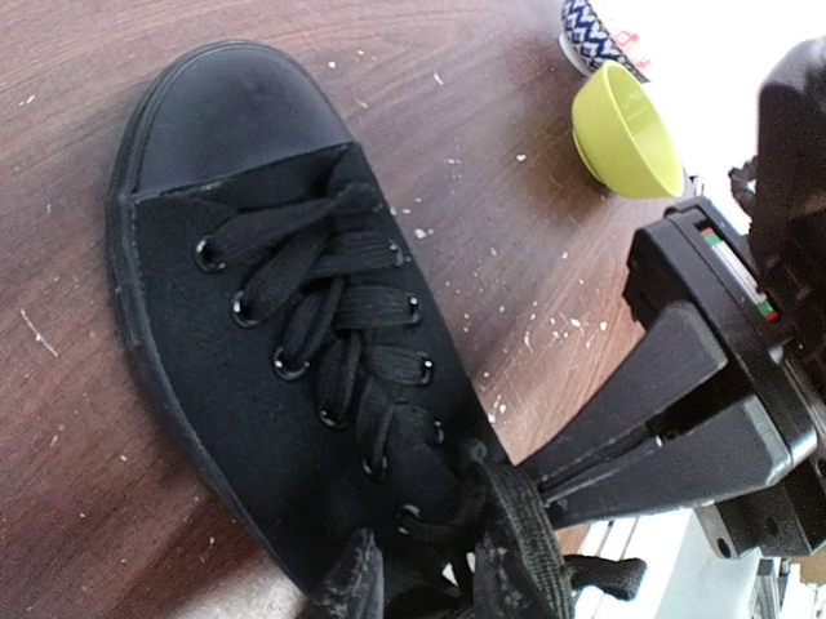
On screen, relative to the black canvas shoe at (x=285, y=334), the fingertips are lower.
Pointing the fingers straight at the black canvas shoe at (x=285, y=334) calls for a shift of 3.4 centimeters left and 4.3 centimeters up.
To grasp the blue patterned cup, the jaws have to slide right.
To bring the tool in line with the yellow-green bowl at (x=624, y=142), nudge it right.
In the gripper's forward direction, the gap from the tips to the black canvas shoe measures 2.6 centimeters.
